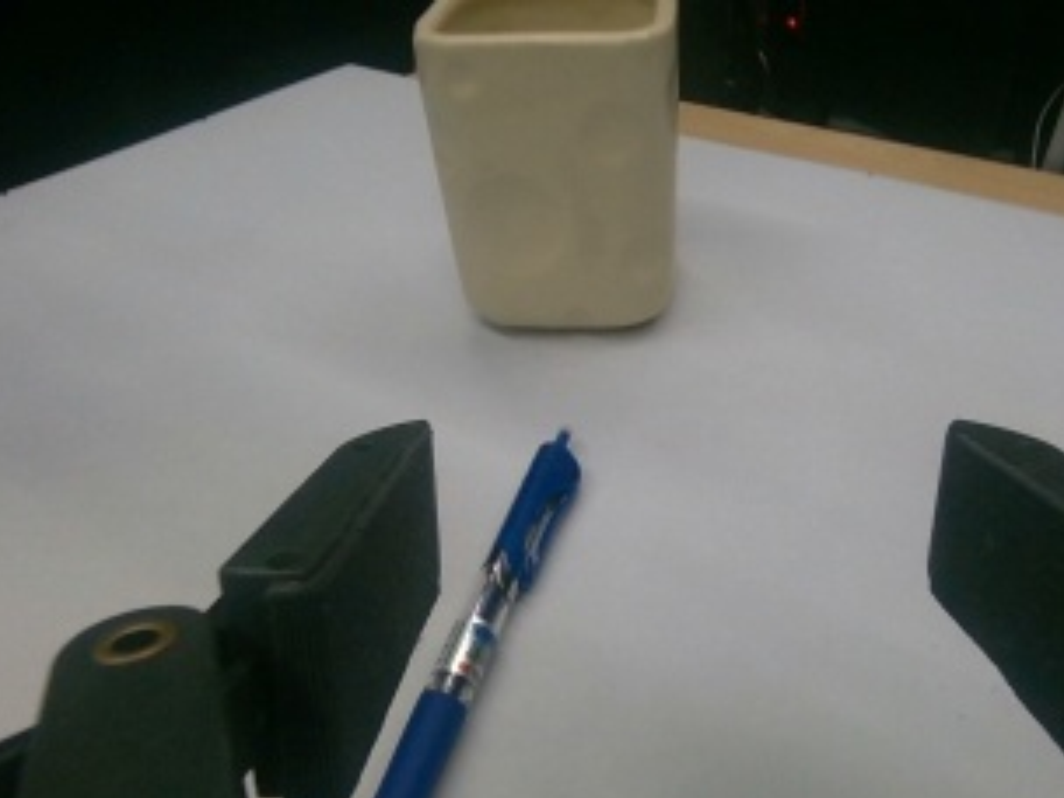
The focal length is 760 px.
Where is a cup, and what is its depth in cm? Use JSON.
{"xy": [547, 75], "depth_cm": 22.5}
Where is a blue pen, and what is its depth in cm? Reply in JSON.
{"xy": [512, 568], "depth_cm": 20.2}
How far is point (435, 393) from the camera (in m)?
0.270
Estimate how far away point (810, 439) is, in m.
0.245
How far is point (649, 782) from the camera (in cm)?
16.3
